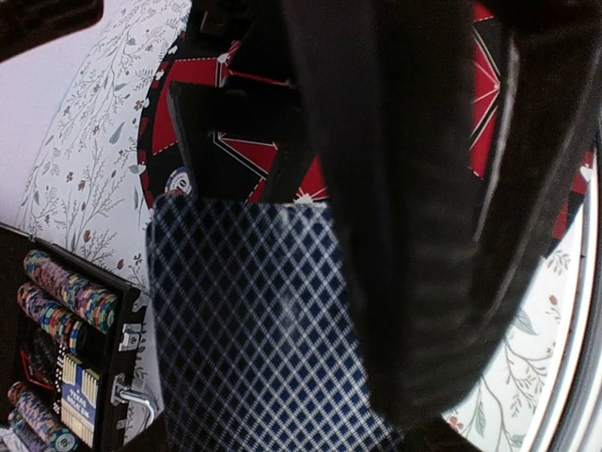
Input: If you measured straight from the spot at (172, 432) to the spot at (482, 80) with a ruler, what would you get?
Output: 317 millimeters
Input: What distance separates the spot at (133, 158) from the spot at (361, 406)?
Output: 350 millimeters
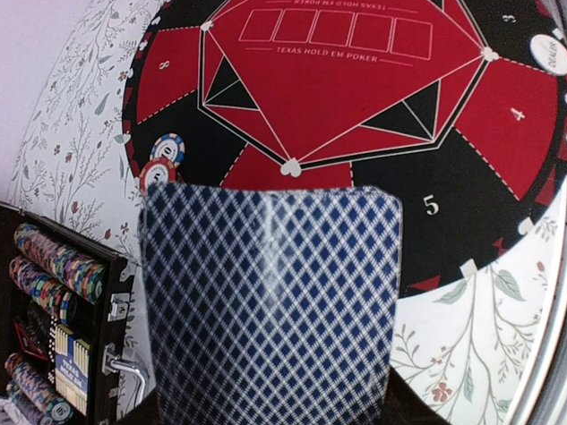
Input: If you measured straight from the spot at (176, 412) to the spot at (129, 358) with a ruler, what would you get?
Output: 251 millimeters
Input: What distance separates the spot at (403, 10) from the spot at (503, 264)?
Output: 240 millimeters
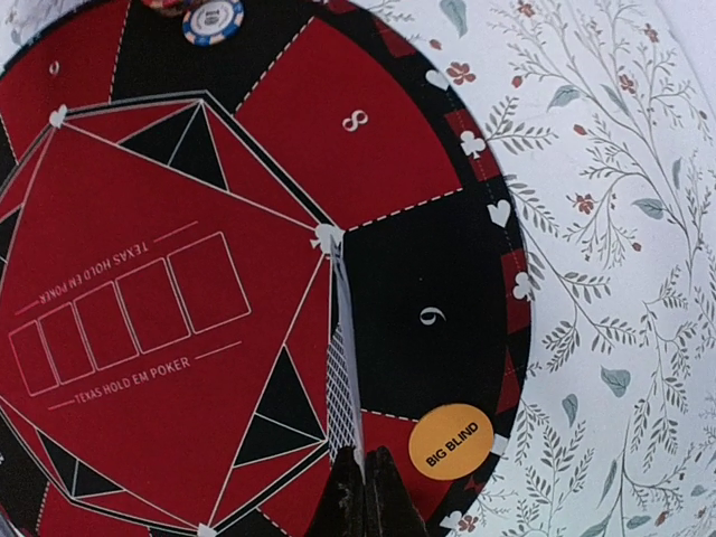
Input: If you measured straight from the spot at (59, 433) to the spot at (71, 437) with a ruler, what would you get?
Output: 11 millimeters
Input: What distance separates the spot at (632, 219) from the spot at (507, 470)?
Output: 179 millimeters
